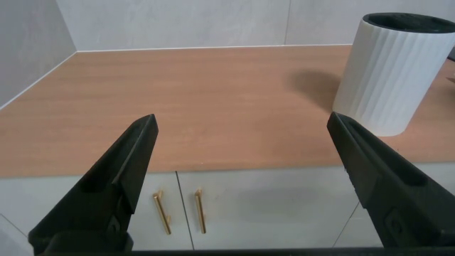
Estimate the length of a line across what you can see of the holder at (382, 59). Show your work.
Real size ~ 14.4 cm
Endpoints: (353, 43), (428, 86)
Size in pixels = sqrt((428 - 353)**2 + (86 - 43)**2) = 86 px
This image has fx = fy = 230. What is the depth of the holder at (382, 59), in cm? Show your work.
Depth = focal length * real size / size in pixels = 230 * 14.4 / 86 = 38.5 cm
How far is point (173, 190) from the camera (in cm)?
46.3
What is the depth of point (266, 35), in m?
0.855
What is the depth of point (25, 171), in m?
0.397
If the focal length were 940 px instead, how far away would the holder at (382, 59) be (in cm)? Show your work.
Depth = focal length * real size / size in pixels = 940 * 14.4 / 86 = 157.4 cm
